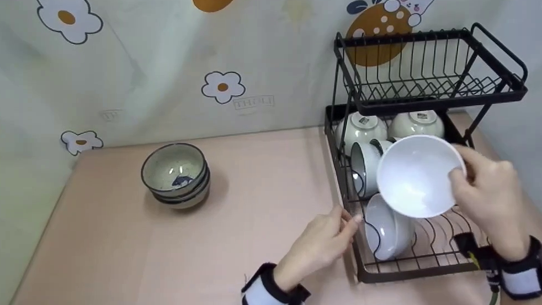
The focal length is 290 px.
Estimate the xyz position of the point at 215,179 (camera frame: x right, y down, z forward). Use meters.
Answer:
(-0.123, 0.062, 0.665)

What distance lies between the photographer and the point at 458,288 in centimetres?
45.3

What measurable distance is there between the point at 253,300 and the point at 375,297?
0.230m

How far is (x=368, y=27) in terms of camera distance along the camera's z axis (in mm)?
536

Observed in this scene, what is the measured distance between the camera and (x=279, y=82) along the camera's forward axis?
627mm

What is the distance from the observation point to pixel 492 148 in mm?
646

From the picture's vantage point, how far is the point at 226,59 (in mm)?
564

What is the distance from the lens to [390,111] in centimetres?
40.5

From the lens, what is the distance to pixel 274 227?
1.856 ft

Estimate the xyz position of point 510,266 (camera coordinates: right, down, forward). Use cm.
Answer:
(26.9, 12.8, 29.3)

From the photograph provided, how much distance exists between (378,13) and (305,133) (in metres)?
0.317

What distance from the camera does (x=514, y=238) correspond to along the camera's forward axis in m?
0.292

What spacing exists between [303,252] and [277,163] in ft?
1.060

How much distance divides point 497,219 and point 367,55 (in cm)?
35.1

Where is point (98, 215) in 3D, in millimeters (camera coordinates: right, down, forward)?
(-357, 131, 639)

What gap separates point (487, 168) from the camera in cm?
31.1

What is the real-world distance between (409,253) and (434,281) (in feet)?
0.202
